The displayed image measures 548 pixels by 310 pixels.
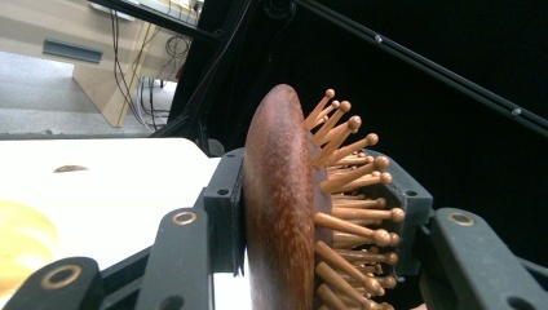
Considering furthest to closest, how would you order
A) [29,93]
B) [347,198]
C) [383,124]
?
[29,93] → [383,124] → [347,198]

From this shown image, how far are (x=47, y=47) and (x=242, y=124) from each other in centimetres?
88.7

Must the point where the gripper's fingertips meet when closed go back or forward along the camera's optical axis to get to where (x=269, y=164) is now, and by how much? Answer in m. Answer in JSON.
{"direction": "back", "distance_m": 0.037}

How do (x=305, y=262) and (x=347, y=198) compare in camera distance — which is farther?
(x=347, y=198)

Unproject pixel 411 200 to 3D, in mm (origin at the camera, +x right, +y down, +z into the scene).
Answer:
(40, 13, 82)

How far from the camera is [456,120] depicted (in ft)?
3.07

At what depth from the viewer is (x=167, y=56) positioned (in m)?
1.50

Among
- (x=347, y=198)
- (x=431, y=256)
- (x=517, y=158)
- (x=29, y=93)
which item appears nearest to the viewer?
(x=431, y=256)

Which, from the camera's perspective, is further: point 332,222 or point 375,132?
point 375,132

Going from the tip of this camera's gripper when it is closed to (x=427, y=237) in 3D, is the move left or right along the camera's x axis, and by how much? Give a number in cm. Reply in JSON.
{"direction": "right", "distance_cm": 3.4}

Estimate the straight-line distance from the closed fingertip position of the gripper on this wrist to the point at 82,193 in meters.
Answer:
0.33

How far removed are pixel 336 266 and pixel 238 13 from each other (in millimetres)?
1345

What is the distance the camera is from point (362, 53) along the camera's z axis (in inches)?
43.48

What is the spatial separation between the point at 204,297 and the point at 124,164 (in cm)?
42.4

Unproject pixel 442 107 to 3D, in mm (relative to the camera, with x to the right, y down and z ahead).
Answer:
(575, -162, 954)

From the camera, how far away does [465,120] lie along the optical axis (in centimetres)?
92.1

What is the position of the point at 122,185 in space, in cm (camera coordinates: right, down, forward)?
(-20.5, 4.1, 37.6)

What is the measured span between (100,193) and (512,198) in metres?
1.10

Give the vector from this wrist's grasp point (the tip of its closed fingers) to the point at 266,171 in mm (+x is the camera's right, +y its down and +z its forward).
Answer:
(-12, -3, -37)

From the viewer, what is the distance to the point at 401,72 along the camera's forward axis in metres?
1.02

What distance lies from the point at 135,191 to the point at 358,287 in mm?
364

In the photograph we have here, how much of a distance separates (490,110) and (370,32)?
0.48 metres

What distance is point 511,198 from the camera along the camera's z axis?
0.87 m

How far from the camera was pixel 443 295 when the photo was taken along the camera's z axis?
72 millimetres

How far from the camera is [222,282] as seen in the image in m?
0.33

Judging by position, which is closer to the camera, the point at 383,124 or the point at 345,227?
the point at 345,227

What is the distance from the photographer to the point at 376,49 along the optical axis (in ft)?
3.50
